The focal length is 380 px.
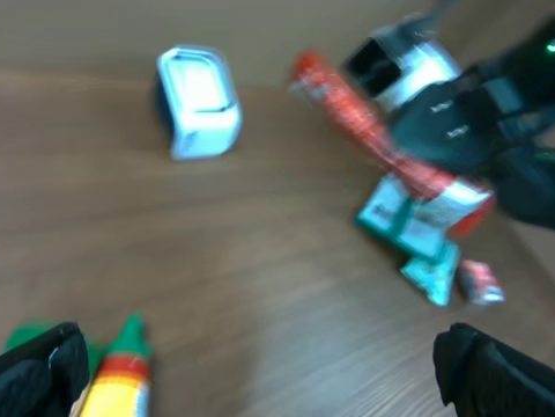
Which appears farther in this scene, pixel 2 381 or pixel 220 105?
pixel 220 105

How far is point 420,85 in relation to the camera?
0.967ft

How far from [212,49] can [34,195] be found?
34.2 cm

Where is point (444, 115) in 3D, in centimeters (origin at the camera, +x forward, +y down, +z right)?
(26.2, -6.5, 11.6)

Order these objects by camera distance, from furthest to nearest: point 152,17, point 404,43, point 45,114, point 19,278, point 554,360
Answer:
point 554,360 > point 152,17 > point 45,114 > point 19,278 > point 404,43

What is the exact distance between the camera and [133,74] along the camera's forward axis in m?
0.54

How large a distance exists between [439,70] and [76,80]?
0.43 meters

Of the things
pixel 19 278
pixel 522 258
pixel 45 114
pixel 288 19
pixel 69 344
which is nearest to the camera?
pixel 69 344

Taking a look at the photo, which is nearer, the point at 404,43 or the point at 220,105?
the point at 404,43

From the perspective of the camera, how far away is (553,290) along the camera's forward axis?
808mm

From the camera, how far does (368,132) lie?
0.756 feet

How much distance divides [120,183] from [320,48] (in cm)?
45.3

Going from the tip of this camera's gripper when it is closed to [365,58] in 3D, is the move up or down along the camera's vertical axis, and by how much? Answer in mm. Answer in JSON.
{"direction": "up", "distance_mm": 154}

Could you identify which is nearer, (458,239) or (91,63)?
(91,63)

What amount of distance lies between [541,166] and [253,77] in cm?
49.0

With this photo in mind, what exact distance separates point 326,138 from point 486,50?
19.66 inches

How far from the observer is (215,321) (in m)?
0.39

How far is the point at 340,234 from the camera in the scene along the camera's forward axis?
1.857ft

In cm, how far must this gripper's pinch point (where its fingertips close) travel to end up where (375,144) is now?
16.9

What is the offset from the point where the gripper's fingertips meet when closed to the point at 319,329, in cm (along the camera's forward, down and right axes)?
(35.4, 11.1, 5.4)

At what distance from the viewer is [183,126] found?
45.6 cm

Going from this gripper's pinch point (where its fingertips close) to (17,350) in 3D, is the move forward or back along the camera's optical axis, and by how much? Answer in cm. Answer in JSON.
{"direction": "back", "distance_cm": 2.2}

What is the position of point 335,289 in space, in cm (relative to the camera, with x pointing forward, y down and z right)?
(49.9, 10.6, 7.7)

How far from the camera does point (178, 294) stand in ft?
1.27

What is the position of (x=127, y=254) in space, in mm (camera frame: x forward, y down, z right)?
(382, 47, -155)

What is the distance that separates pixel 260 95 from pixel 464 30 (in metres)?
0.52

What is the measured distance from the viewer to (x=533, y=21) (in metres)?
0.80
